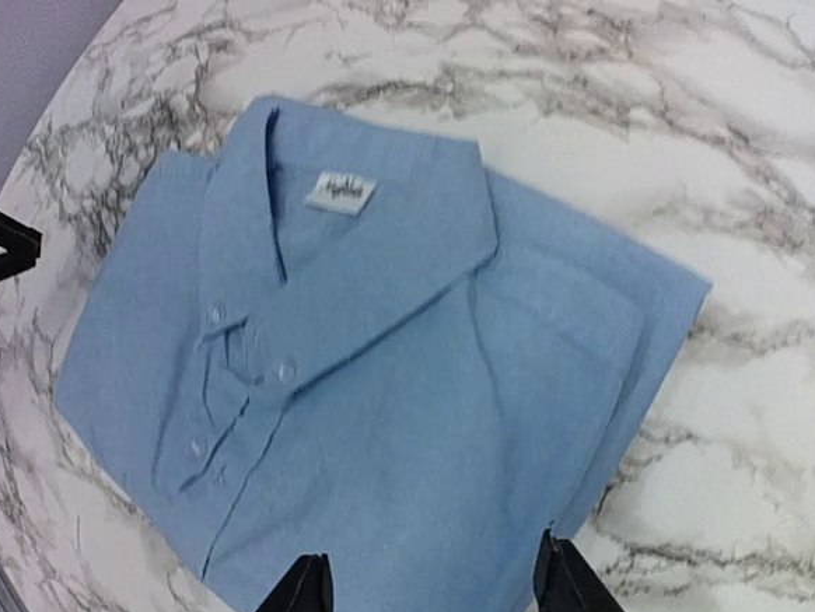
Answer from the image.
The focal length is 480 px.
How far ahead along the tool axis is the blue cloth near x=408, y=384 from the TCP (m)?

0.095 metres

